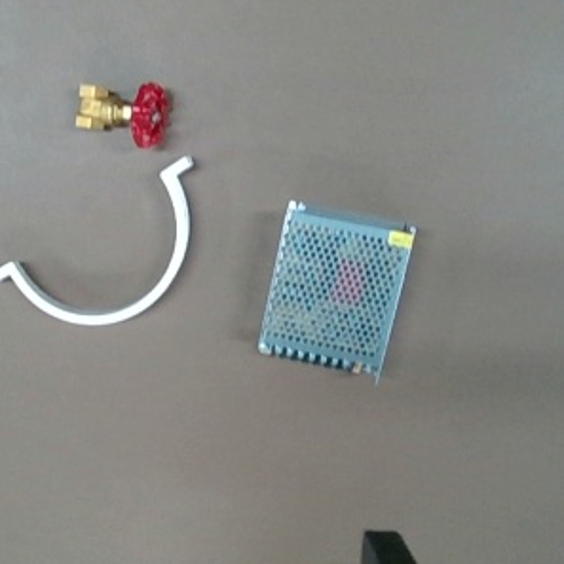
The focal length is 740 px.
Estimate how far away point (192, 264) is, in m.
0.631
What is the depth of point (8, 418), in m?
0.672
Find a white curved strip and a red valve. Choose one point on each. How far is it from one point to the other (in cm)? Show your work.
White curved strip: at (14, 270), depth ≈ 62.5 cm
Red valve: at (152, 105), depth ≈ 57.4 cm
Offset across the image ≈ 17.5 cm
Depth offset = 62.5 − 57.4 = 5.1 cm
Total distance = √(offset across the image² + depth offset²) = √(17.5² + 5.1²) = 18.2 cm
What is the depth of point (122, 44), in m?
0.606
